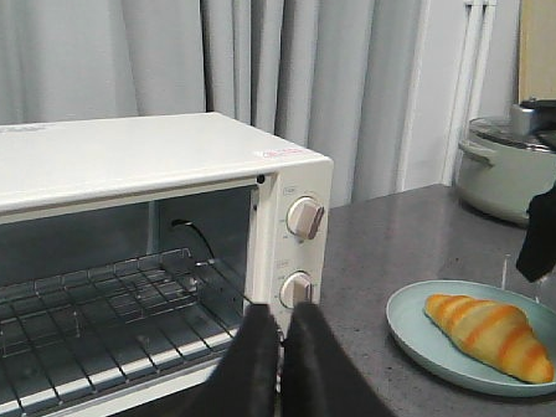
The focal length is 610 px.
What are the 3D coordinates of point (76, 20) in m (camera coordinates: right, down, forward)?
(-0.218, -0.204, 0.659)

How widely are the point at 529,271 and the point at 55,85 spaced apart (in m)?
0.521

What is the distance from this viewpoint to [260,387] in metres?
0.083

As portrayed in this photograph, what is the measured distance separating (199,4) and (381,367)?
48.0cm

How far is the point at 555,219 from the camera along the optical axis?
0.499 m

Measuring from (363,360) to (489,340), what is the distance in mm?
126

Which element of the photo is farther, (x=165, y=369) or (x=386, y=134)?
(x=386, y=134)

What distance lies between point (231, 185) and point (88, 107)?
0.947ft

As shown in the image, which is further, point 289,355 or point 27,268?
point 27,268

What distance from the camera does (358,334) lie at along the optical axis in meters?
0.654

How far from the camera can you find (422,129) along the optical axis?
110.3cm

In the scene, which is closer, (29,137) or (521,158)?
(29,137)

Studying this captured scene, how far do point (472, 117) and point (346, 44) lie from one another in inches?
13.85

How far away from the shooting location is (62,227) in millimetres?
635

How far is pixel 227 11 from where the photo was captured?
77.3 centimetres

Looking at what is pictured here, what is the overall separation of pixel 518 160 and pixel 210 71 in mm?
488

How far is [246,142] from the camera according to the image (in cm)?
57.0

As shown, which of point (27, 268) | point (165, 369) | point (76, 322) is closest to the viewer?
point (165, 369)

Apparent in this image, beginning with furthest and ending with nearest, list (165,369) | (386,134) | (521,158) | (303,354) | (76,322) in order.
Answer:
(386,134)
(521,158)
(76,322)
(165,369)
(303,354)

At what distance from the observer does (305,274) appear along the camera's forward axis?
55.7 cm

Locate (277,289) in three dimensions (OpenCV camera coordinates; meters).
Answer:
(0.000, 0.073, 0.553)

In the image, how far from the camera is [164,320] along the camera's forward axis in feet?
1.893

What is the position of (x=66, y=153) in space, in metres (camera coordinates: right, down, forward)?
(-0.171, -0.045, 0.497)
